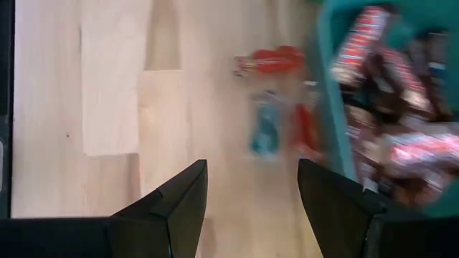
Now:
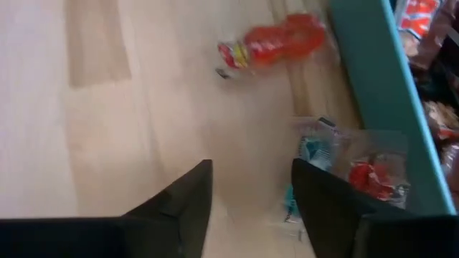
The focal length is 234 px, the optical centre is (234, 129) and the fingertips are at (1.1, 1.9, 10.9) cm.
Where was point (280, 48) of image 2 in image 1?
[274, 65]
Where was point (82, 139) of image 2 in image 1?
[147, 102]
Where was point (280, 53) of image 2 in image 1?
[273, 68]
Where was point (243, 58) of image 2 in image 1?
[251, 67]
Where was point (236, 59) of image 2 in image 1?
[246, 67]
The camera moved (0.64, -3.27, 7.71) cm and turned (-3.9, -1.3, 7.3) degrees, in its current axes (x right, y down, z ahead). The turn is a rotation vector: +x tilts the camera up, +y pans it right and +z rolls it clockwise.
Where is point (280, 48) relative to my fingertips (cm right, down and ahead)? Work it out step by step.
Match in image 1: (274, 65)
Lens distortion: small
With the camera's turn undone = (274, 65) rotated by (3.9, 1.3, -7.3) degrees = (271, 42)
Disparity in x = 271 - 280 = -9 px, too small to triangulate
Estimated depth: about 12.5 cm
Right of the camera = (x - centre x) * depth / focal length = (280 - 234) * 12.5 / 234 = 2.5 cm
Down from the camera = (y - centre y) * depth / focal length = (48 - 129) * 12.5 / 234 = -4.3 cm
Offset = (right, down, depth) - fingertips = (2.5, -4.3, 12.5) - (1.1, 1.9, 10.9) = (1.4, -6.2, 1.6) cm
Would the fingertips close on that exact spot? no
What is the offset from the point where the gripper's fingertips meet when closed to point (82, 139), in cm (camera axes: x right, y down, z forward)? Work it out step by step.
Match in image 1: (147, 102)
Lens distortion: small
With the camera's turn undone = (147, 102) rotated by (3.9, 1.3, -7.3) degrees = (149, 97)
Disparity in x = 149 - 82 = 67 px
Pixels from centre = 149 - 234 = -85 px
Depth = (focal length * move right - pixels from centre * move ahead) / disparity = (234 * 0.64 - (-85) * 7.71) / 67 = (149.76 - (-655.35)) / 67 = 805.11 / 67 = 12.0 cm
Right of the camera = (x - centre x) * depth / focal length = (82 - 234) * 12.0 / 234 = -7.8 cm
Down from the camera = (y - centre y) * depth / focal length = (139 - 129) * 12.0 / 234 = 0.5 cm
Offset = (right, down, depth) - fingertips = (-7.8, 0.5, 12.0) - (1.1, 1.9, 10.9) = (-8.9, -1.4, 1.1) cm
Would the fingertips close on that exact spot? no
